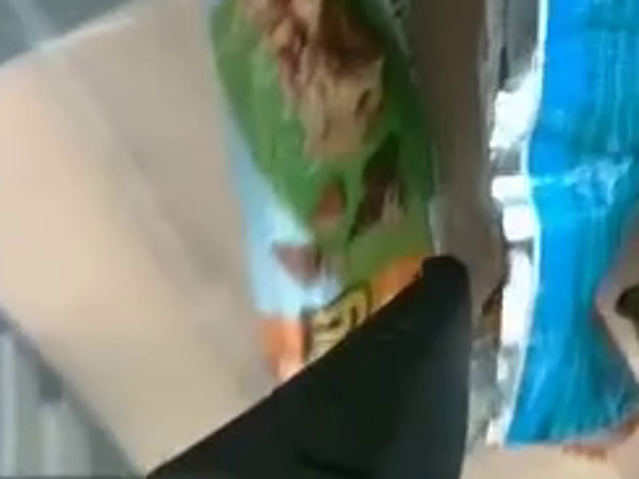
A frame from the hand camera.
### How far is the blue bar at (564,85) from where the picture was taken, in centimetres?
About 9.0 centimetres.

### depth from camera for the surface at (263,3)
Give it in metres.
About 0.102 metres.

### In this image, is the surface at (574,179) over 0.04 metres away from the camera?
Yes.

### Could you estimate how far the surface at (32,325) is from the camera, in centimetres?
About 18.8 centimetres.

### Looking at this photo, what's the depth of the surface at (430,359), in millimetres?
About 79 millimetres.

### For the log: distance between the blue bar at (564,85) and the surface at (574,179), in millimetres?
About 12 millimetres.

